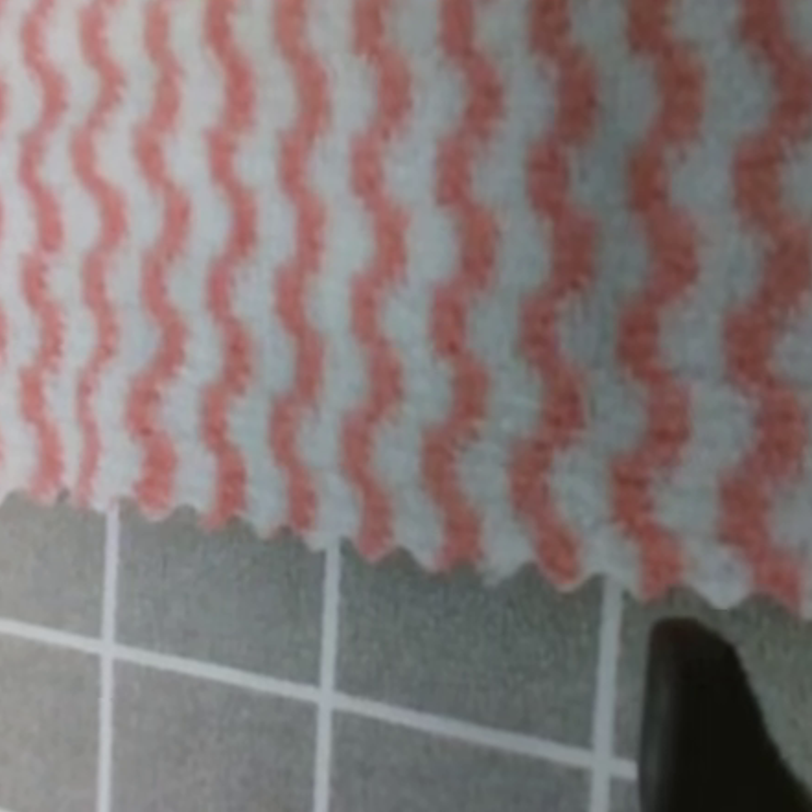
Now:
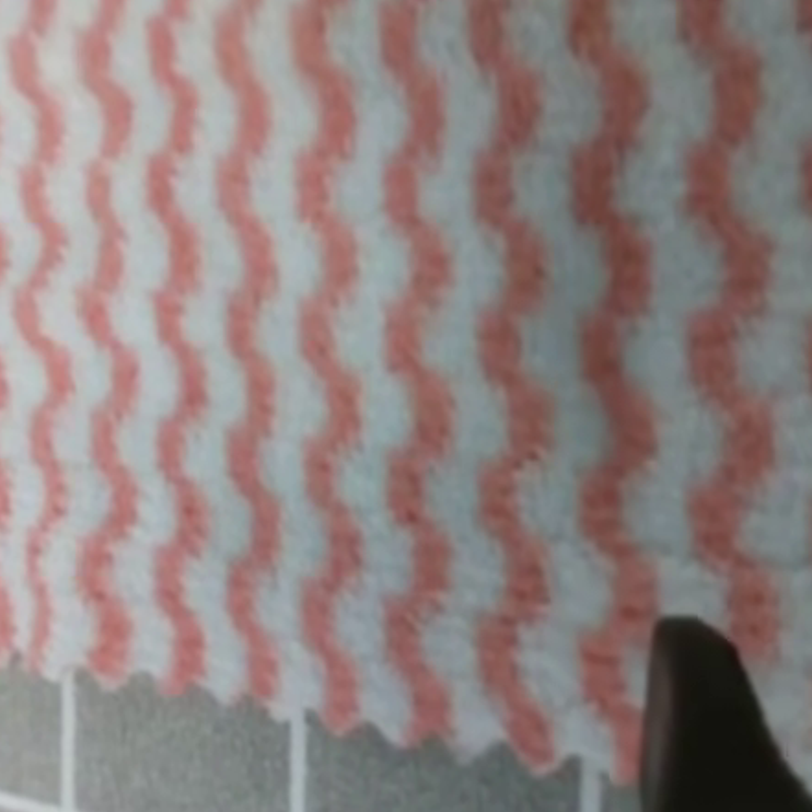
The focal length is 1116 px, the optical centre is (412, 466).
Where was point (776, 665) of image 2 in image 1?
[799, 481]
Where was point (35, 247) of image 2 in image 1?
[94, 89]
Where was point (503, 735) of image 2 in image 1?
[532, 556]
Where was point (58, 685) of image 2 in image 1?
[103, 519]
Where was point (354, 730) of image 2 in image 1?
[387, 555]
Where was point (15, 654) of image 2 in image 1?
[63, 490]
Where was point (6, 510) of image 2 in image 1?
[58, 351]
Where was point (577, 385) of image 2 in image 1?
[621, 213]
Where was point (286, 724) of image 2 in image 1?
[321, 555]
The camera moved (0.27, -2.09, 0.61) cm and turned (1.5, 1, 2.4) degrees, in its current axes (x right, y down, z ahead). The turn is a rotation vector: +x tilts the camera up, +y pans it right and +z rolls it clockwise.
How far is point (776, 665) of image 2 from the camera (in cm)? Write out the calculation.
Same point in image 1: (799, 481)
Lens distortion: small
Corrected for the turn = (799, 481) rotated by (-1.5, -1, -2.4) degrees = (778, 494)
Shift in y = 494 - 665 = -171 px
Pixels from centre = 494 - 466 = 28 px
Depth = (focal length * move down - pixels from centre * move ahead) / shift = (1116 * (-2.09) - 28 * 0.61) / (-171) = (-2332.44 - 17.08) / (-171) = -2349.52 / (-171) = 13.7 cm
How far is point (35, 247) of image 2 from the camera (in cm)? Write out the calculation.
Same point in image 1: (94, 89)
Lens distortion: small
Corrected for the turn = (94, 89) rotated by (-1.5, -1, -2.4) degrees = (61, 133)
Shift in y = 133 - 247 = -114 px
Pixels from centre = 133 - 466 = -333 px
Depth = (focal length * move down - pixels from centre * move ahead) / shift = (1116 * (-2.09) - (-333) * 0.61) / (-114) = (-2332.44 - (-203.13)) / (-114) = -2129.31 / (-114) = 18.7 cm
